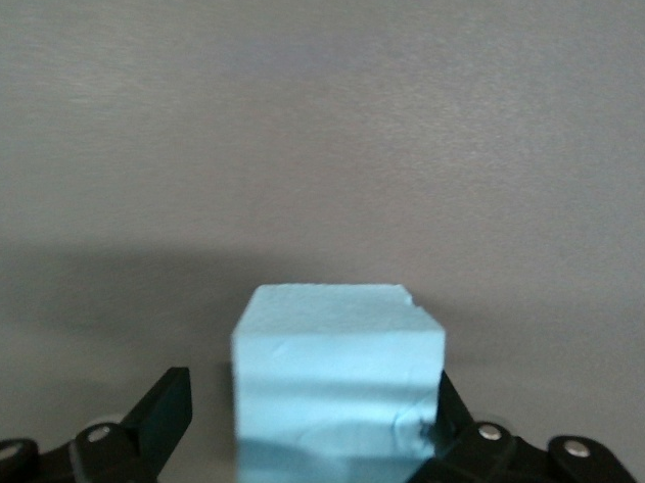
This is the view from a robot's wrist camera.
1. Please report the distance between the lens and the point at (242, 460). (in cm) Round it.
11cm
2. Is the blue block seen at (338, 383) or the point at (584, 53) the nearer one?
the blue block seen at (338, 383)
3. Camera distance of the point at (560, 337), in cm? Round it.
17cm
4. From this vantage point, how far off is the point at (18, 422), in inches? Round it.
6in
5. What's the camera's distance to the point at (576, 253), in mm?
166mm
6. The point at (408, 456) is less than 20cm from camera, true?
yes
